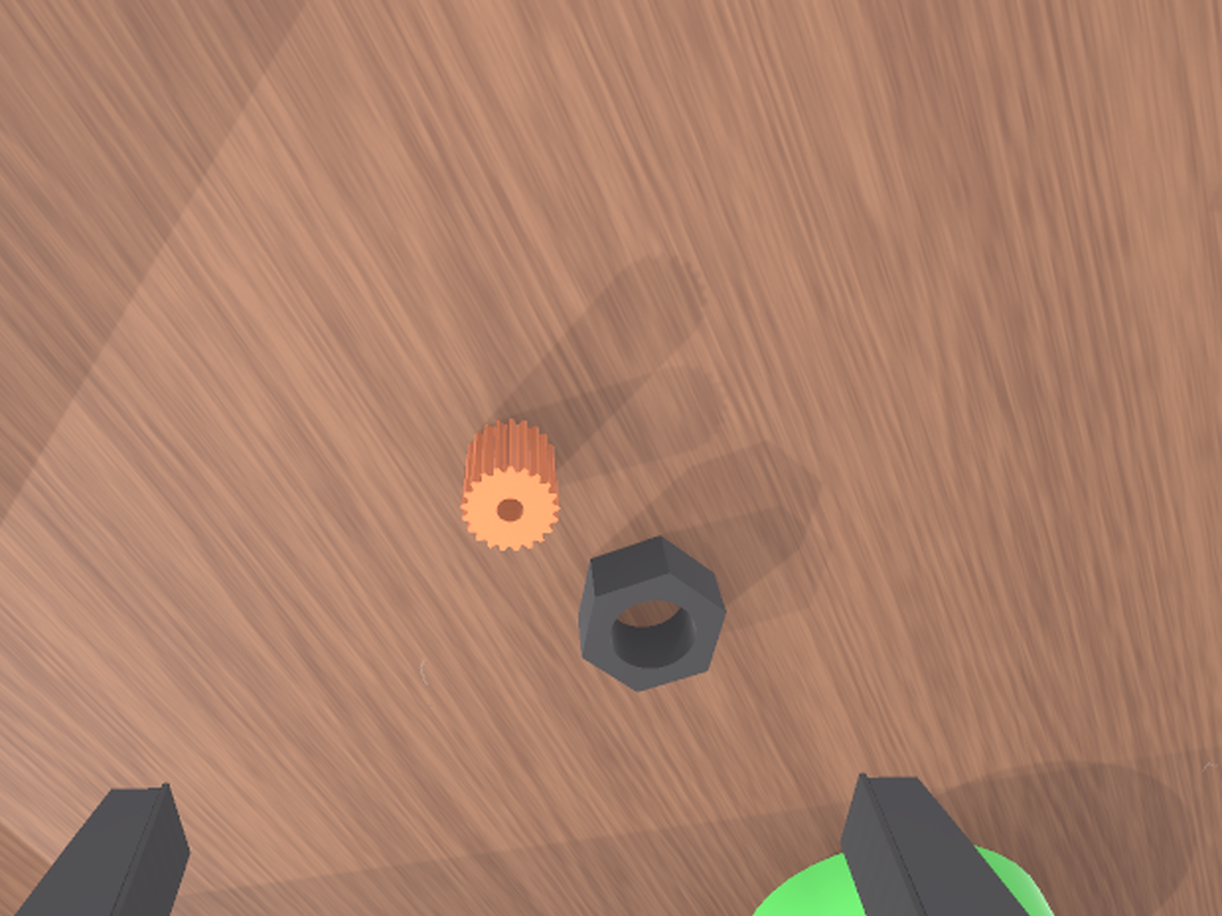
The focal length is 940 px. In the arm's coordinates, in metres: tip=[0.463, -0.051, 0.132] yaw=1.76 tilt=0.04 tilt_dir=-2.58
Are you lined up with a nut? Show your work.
Nut: at (658, 642)
Going straight down, the gripper lands at: (515, 462)
Gap right in the image ≈ 0.036 m
Gap up in the image ≈ -0.049 m
Image right, in the arm's axes = (cos(yaw), sin(yaw)) = (cos(1.76), sin(1.76)) = (-0.188, 0.982)
Image up, in the arm's axes = (-sin(yaw), cos(yaw)) = (-0.982, -0.188)
Move = gap right · image right + gap up · image up = 0.036 · (-0.188, 0.982) + (-0.049) · (-0.982, -0.188) = (0.041, 0.045) m
Target = tip + move = (0.463, -0.051) + (0.041, 0.045) = (0.504, -0.006) m
Length of the move = √(0.041² + 0.045²) = 0.061 m
Lined up (within 0.02 m)? 0.061 ≥ 0.02, so no
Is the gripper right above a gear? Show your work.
Gear: at (510, 474)
Going straight down, the gripper lands at: (515, 462)
Gap right in the image ≈ 0.000 m
Gap up in the image ≈ 0.009 m
Image right, in the arm's axes = (cos(yaw), sin(yaw)) = (cos(1.76), sin(1.76)) = (-0.188, 0.982)
Image up, in the arm's axes = (-sin(yaw), cos(yaw)) = (-0.982, -0.188)
Move = gap right · image right + gap up · image up = 0.000 · (-0.188, 0.982) + 0.009 · (-0.982, -0.188) = (-0.009, -0.002) m
Target = tip + move = (0.463, -0.051) + (-0.009, -0.002) = (0.454, -0.053) m
Length of the move = √((-0.009)² + (-0.002)²) = 0.009 m
Lined up (within 0.02 m)? 0.009 < 0.02, so yes
